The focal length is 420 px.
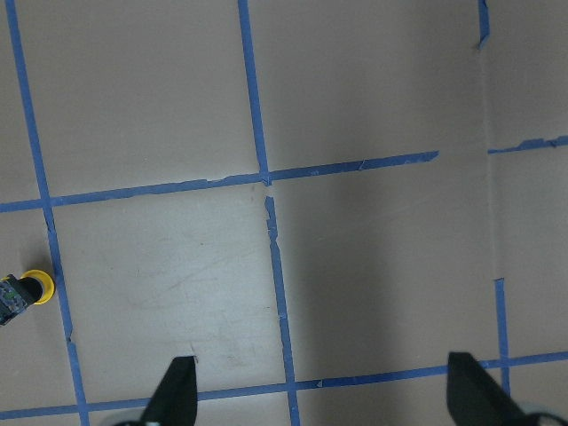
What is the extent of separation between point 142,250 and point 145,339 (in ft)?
0.33

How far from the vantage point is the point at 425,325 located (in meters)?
0.46

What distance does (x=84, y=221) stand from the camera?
1.458 feet

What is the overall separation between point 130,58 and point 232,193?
17.2 cm

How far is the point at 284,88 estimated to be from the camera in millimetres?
427

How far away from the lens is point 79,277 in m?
0.45

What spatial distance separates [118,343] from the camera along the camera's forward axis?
0.46 meters

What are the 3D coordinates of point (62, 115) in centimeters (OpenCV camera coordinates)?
(-23.7, -10.1, 43.0)

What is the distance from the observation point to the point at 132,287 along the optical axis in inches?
17.84

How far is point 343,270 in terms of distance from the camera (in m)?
0.45

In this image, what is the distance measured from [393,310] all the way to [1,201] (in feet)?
1.44

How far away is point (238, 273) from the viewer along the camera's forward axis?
45.1cm

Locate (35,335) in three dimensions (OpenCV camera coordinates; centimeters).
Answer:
(-28.5, 13.7, 46.0)

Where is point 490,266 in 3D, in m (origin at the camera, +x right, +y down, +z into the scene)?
(0.216, 0.059, 0.450)

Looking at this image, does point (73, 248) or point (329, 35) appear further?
point (73, 248)

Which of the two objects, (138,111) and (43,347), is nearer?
(138,111)

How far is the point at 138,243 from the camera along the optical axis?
0.45 meters

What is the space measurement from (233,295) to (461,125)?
0.30 metres

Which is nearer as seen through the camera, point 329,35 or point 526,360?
point 329,35

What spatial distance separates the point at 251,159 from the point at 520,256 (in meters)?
0.31

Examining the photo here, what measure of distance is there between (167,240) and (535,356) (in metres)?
0.43
